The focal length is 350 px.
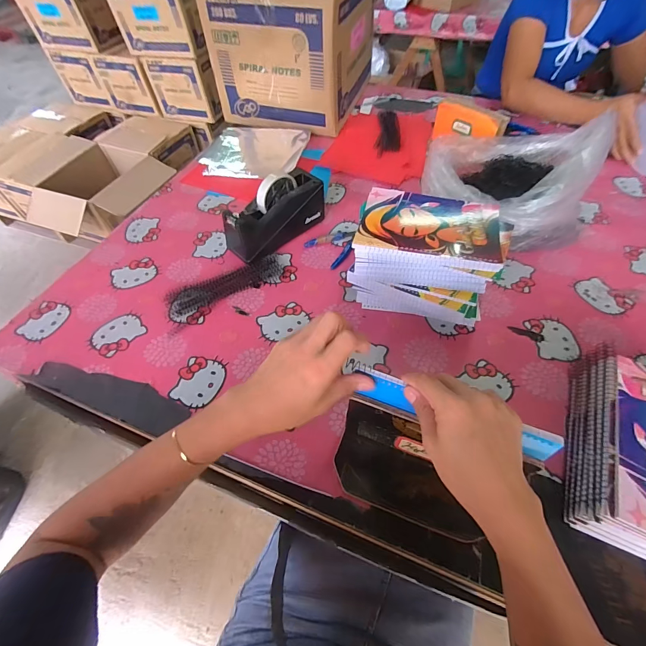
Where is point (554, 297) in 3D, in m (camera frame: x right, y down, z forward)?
(0.406, -0.044, 0.609)

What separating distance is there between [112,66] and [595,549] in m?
2.997

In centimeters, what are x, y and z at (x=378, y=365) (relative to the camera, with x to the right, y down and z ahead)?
(8.6, 6.5, 53.4)

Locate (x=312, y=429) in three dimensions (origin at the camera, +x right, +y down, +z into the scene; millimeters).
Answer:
(-14, 146, 477)

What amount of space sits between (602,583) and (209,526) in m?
1.158

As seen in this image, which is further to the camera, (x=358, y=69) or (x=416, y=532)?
(x=358, y=69)

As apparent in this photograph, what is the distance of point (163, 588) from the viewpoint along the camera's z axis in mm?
1109

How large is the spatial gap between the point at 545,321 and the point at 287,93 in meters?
0.832

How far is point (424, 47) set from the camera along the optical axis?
1895 mm

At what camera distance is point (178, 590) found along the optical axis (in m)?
1.103

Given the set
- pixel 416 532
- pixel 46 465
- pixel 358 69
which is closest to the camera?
pixel 416 532

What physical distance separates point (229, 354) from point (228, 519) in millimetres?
935

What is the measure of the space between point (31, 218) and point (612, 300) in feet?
8.116

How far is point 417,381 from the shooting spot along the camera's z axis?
32.5cm

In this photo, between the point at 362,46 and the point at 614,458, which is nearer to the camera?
the point at 614,458

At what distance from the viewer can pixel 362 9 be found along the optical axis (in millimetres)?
930

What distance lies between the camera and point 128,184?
175.3 centimetres

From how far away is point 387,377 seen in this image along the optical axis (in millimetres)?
353

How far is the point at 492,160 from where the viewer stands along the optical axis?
707mm

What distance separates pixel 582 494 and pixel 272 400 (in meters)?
0.360

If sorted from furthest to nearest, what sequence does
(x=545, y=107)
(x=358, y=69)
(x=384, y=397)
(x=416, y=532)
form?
1. (x=358, y=69)
2. (x=545, y=107)
3. (x=416, y=532)
4. (x=384, y=397)

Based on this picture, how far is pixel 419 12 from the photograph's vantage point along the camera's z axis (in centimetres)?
174.7

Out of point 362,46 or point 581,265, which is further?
point 362,46
